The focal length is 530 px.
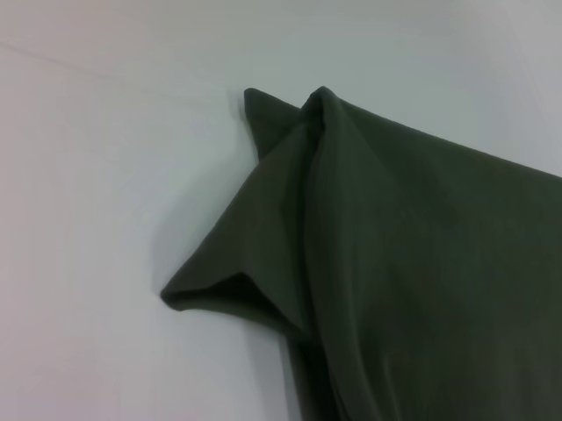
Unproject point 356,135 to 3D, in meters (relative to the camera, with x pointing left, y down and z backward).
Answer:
(-0.046, -0.044, -0.300)

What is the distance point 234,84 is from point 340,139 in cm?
7.4

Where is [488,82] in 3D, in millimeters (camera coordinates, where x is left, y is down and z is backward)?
(-186, -114, -471)

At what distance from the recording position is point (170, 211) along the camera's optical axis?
232 mm

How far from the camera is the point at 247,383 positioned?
19.8 cm

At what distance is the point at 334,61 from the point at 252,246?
20.1 centimetres

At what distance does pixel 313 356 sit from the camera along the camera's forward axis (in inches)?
8.49

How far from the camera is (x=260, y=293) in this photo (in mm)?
217

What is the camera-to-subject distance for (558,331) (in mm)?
289

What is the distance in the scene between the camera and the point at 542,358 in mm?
270

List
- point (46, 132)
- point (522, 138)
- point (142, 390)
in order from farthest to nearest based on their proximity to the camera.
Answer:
point (522, 138) > point (46, 132) > point (142, 390)

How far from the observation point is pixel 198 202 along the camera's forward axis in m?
0.242

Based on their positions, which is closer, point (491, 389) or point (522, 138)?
point (491, 389)

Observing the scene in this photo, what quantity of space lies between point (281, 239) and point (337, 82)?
163mm

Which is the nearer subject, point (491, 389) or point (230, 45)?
point (491, 389)

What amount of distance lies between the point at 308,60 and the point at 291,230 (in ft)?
0.535

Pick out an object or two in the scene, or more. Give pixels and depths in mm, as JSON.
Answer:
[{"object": "tabletop", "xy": [105, 175], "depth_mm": 230}]

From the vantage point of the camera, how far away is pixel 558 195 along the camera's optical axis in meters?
0.371
